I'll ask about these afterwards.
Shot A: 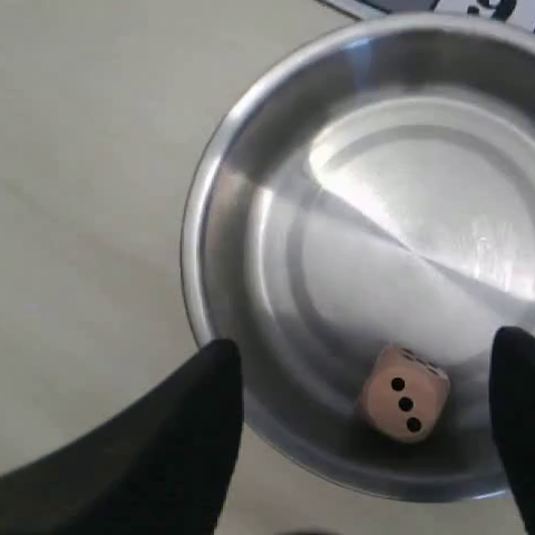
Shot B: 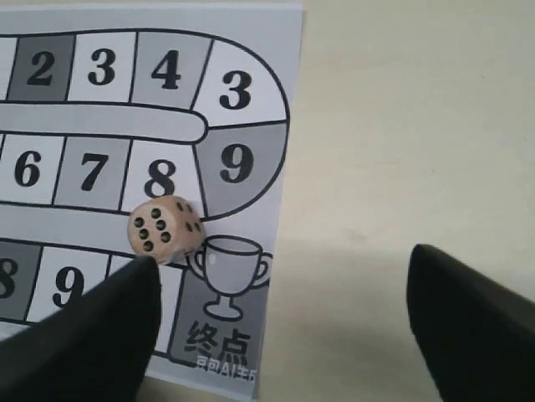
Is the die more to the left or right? Left
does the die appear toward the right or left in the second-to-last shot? Right
